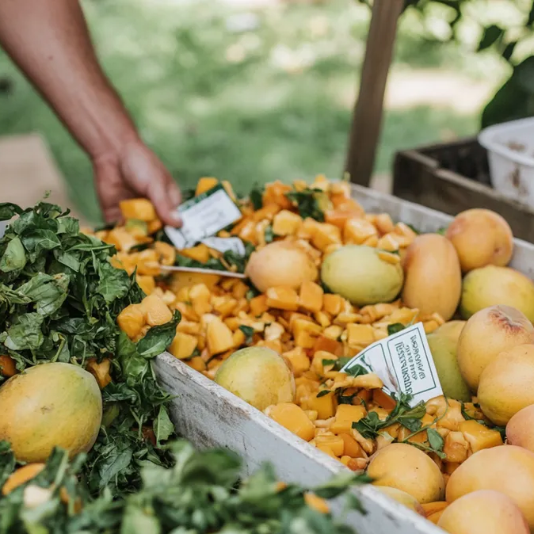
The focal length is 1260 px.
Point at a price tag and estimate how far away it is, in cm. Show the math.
Pixel: (402, 364)
Edges: (368, 346), (441, 386)
Size in the image = √((441 − 368)² + (386 − 346)²) = 83 px
Actual size ≈ 6.9 cm
Distance from the camera = focal length × actual size / size in the image = 1260 × 6.9 / 83 = 104.7 cm
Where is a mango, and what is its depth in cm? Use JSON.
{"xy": [46, 411], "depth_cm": 91.1}
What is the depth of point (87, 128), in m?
1.337
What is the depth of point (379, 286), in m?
1.148
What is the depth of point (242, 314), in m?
1.147
